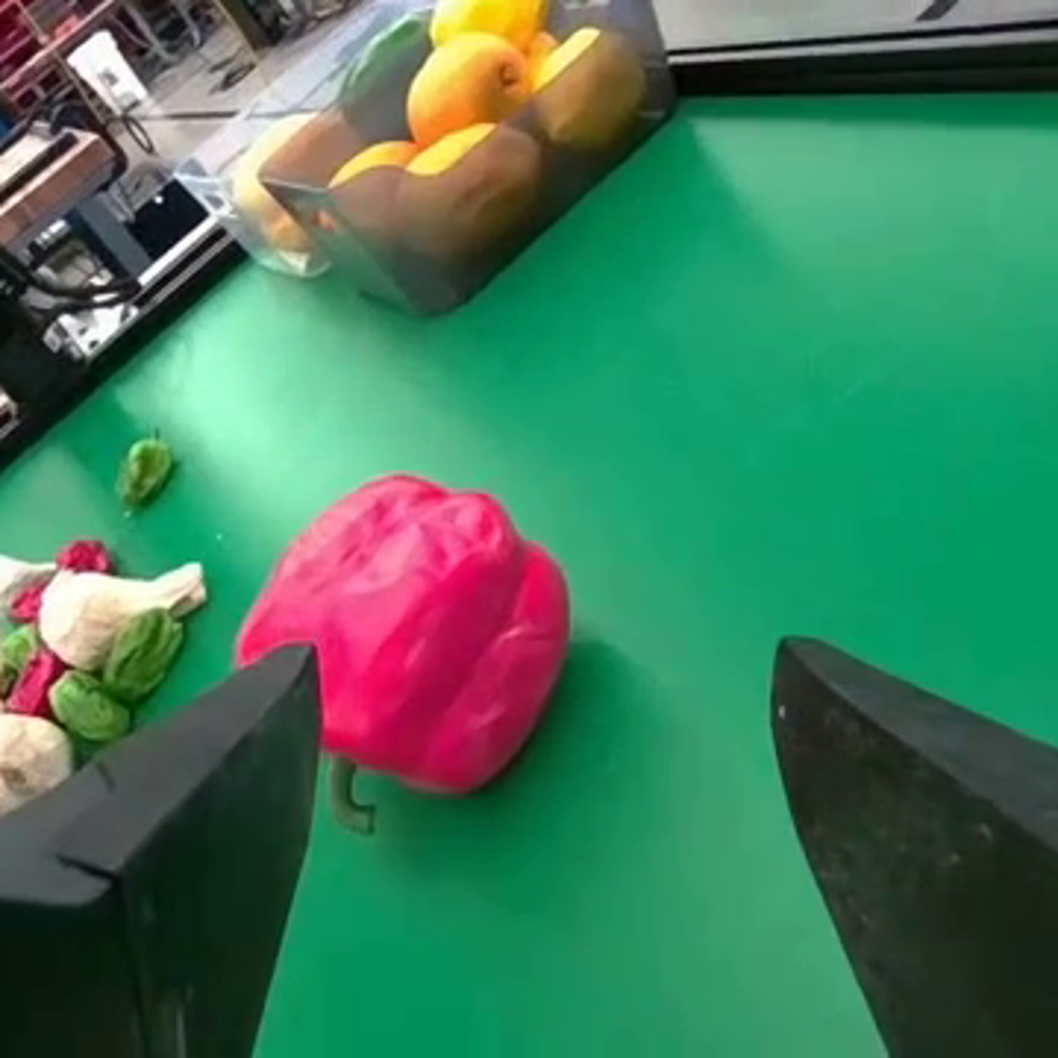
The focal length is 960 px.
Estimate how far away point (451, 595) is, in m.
0.24
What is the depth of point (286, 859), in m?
0.09
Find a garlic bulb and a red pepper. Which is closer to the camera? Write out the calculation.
Garlic bulb: at (19, 759), depth ≈ 36.5 cm
Red pepper: at (415, 589), depth ≈ 23.8 cm
Compare the depths: 23.8 < 36.5
Answer: red pepper
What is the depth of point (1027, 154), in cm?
33.0
